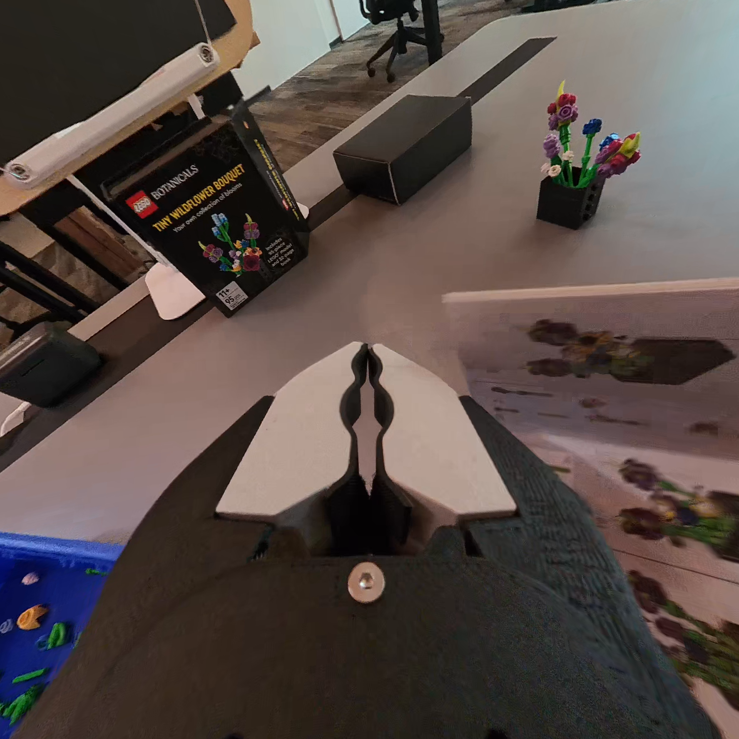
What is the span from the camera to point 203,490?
2.68 inches

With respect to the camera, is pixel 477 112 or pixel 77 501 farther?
pixel 477 112

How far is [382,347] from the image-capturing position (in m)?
0.121

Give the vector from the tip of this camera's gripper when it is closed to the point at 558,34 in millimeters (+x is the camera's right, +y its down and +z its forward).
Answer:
(271, -470, 300)

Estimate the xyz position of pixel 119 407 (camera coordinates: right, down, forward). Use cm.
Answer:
(-25.1, 3.8, 31.1)

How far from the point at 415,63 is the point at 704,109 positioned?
3272 mm

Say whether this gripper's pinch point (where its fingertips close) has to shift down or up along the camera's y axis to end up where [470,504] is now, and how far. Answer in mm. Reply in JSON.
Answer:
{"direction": "down", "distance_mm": 38}

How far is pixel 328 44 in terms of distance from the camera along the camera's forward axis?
3.750 meters

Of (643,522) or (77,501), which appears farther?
(77,501)

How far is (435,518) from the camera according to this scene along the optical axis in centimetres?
6.4

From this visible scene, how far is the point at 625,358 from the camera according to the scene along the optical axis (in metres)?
0.118

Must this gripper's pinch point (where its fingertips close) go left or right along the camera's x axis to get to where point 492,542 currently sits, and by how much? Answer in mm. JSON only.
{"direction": "right", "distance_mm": 24}

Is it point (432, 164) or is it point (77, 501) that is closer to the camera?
point (77, 501)

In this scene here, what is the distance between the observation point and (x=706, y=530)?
0.440 ft

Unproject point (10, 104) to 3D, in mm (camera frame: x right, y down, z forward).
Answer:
(-284, -210, 245)

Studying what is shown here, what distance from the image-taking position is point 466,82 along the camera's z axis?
1.499ft

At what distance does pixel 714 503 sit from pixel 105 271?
6.913 ft

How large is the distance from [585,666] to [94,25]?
0.458 metres

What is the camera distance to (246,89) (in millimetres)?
3586

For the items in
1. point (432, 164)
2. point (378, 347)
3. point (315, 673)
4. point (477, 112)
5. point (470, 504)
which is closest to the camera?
point (315, 673)

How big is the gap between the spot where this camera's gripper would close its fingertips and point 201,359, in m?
0.237

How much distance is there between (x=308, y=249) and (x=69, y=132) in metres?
0.213

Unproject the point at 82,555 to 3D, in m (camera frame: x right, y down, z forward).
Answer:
(-0.100, 0.065, 0.108)

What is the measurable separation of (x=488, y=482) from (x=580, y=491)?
122 mm

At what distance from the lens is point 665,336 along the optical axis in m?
0.105

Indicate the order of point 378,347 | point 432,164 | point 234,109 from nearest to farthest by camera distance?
1. point 378,347
2. point 234,109
3. point 432,164

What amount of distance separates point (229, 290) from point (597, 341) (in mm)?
312
